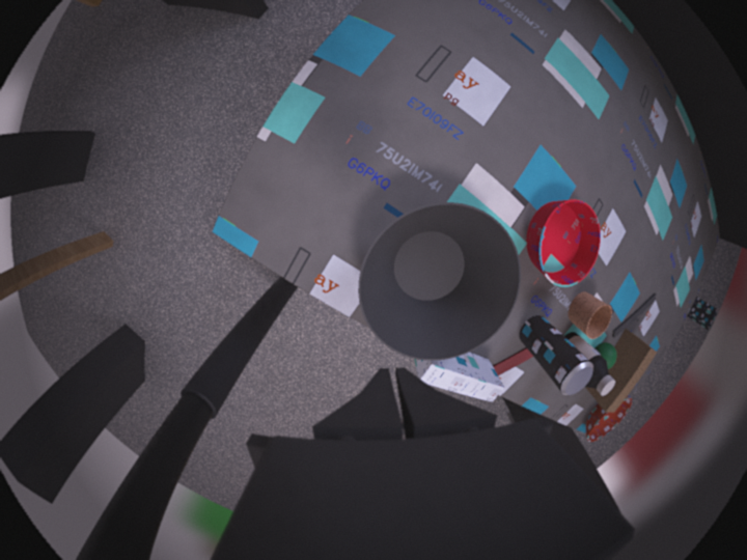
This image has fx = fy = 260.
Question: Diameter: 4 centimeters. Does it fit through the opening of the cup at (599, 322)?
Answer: yes

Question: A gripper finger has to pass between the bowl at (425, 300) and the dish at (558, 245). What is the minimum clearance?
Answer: 6 centimeters

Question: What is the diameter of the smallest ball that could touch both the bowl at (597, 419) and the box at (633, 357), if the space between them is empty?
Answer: 5 centimeters

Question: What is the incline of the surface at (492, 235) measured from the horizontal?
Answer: 64°

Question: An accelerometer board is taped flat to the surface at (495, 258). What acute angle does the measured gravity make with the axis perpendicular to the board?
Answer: 63°

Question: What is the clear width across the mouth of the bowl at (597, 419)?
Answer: 16 centimeters

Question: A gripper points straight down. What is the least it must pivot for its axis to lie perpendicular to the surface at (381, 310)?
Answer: 64°

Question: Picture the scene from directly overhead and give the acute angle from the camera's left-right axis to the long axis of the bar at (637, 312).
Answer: 29°

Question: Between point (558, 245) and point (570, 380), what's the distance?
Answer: 19 centimeters

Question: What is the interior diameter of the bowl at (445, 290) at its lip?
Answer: 17 centimeters

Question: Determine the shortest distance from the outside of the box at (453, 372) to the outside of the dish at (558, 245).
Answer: 15 centimeters

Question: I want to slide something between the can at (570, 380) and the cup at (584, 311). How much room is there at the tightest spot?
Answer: 5 centimeters

